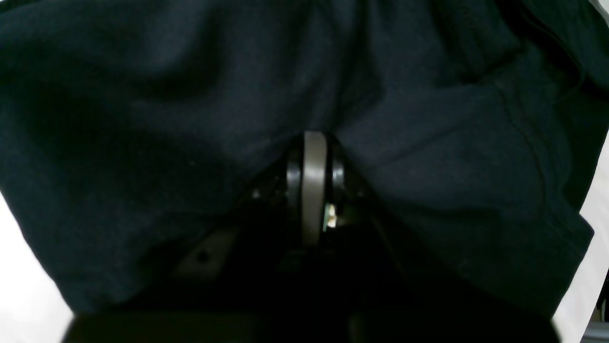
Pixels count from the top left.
**Question:** I want to know how far pixel 583,279 is from the camera. I need it in cm. Roughly is fine. Leave out the unit.
**Answer:** 15

**Question:** Give the depth of pixel 598,251 relative to the camera. I need it in cm. Roughly is fine. Leave out the unit.
**Answer:** 16

**Question:** What's the length of the vector from pixel 598,251 to pixel 583,279 in cm? Roughly is fine. Leave out the unit.
**Answer:** 2

